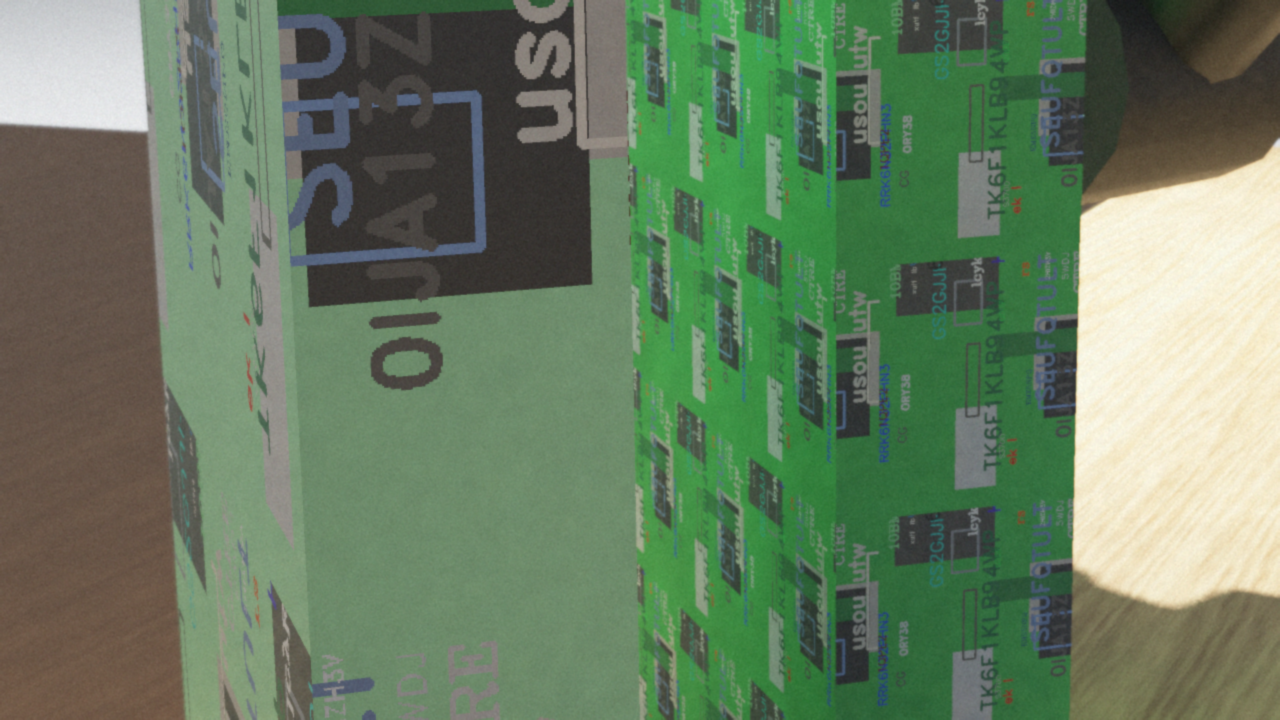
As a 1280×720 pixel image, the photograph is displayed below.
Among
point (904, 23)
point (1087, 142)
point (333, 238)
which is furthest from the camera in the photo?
point (1087, 142)

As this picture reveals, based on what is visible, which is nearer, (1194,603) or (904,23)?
(904,23)

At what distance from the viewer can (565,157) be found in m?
0.382

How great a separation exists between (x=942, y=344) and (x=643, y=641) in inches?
6.96

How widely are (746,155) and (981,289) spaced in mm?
65

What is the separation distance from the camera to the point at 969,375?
0.512 m

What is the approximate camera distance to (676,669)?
62.9 cm

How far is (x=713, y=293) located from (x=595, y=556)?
0.184 m

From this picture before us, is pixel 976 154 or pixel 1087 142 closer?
pixel 976 154

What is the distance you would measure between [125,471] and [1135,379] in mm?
2446

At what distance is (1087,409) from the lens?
98.0 cm

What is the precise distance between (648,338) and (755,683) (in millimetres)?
101

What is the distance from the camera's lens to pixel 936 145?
1.636 feet

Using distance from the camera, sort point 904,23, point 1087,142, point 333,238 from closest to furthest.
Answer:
point 333,238, point 904,23, point 1087,142

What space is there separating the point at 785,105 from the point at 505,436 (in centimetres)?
15.3

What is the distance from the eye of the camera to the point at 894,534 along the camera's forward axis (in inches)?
20.27

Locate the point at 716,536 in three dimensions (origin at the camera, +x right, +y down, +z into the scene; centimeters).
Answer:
(1.8, 4.1, 58.8)

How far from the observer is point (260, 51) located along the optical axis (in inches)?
15.09

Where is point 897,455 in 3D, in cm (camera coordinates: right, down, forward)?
(5.2, 1.9, 51.1)

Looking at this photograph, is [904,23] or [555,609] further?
[904,23]

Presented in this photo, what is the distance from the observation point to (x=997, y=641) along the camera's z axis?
528 millimetres

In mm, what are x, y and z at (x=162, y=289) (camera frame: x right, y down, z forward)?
(-105, -15, 551)

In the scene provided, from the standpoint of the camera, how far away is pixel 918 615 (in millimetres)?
521
